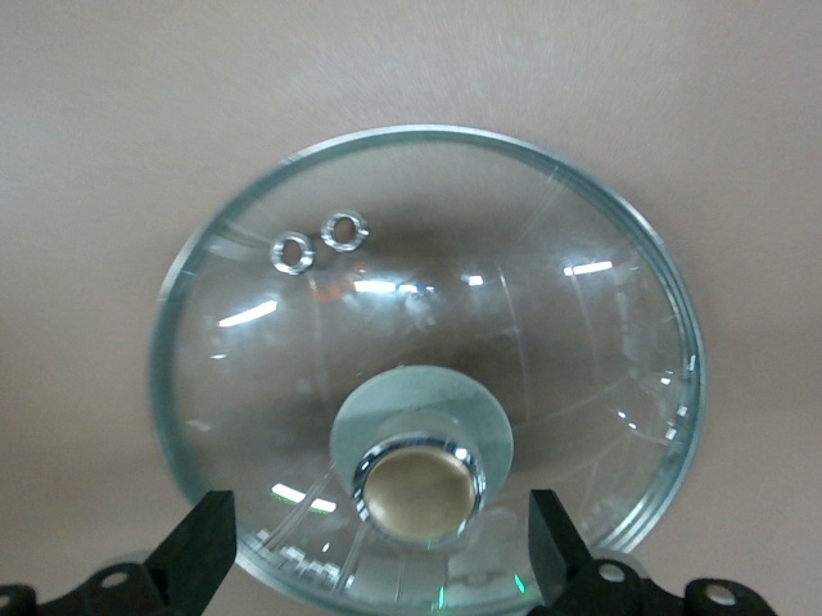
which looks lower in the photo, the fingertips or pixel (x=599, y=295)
The fingertips.

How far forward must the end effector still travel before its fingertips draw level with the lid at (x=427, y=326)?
0.050 metres.

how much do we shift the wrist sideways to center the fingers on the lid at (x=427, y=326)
Right: 0.015 metres.

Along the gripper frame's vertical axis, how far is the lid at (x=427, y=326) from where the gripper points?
Up: 0.053 metres.

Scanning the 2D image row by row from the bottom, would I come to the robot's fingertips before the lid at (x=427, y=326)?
Yes.

